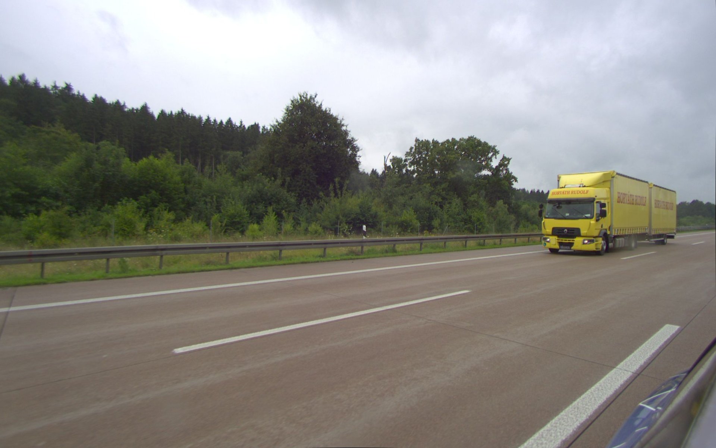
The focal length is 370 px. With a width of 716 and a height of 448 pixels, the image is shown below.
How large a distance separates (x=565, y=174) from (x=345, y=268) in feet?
47.2

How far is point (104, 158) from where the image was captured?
92.9 feet

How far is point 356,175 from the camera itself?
47.3 metres

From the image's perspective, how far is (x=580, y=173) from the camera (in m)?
18.6

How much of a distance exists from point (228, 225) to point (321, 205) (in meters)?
14.7

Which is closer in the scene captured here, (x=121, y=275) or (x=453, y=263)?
(x=121, y=275)

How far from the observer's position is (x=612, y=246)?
59.0 ft

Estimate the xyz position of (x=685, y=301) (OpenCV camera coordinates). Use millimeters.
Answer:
(6250, 1480, 6967)

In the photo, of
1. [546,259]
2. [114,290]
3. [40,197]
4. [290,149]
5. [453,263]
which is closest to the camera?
[114,290]

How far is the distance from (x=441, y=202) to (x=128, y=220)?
39.2m

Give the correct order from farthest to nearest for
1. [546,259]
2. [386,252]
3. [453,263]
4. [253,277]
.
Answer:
[386,252], [546,259], [453,263], [253,277]

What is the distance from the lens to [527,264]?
41.8 ft

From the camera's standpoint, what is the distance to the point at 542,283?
8.90 m

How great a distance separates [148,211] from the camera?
95.3 ft

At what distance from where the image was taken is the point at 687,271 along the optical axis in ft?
36.8

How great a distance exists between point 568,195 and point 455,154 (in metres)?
36.8

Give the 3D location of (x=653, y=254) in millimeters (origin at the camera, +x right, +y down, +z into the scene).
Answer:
(13965, 1526, 17202)

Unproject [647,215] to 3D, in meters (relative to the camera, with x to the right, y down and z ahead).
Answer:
(17.54, -0.21, 22.06)

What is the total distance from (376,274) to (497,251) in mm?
10078

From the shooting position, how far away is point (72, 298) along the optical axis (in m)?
6.86

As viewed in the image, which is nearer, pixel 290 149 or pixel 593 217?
pixel 593 217

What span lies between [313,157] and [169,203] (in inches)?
703

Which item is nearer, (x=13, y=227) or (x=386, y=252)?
(x=386, y=252)
